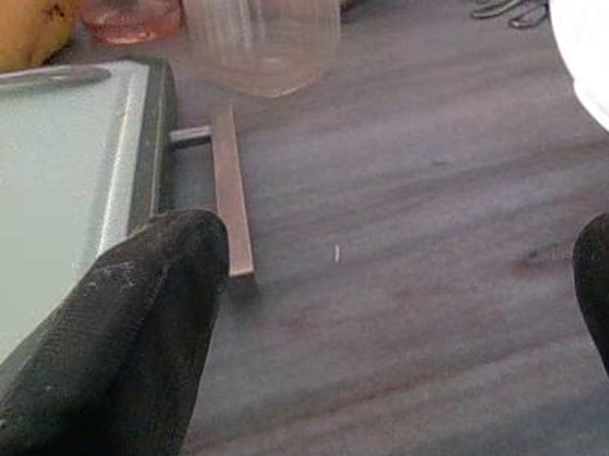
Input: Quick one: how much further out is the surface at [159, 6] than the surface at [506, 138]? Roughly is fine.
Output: 14 cm
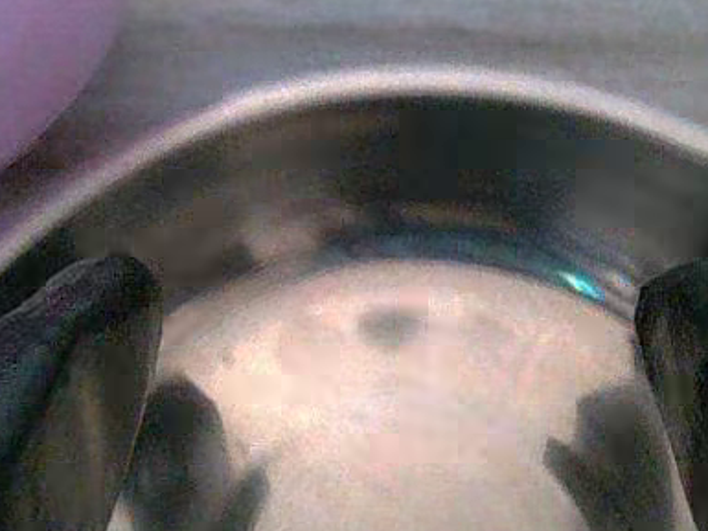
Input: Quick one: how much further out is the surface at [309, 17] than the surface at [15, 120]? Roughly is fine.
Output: 6 cm
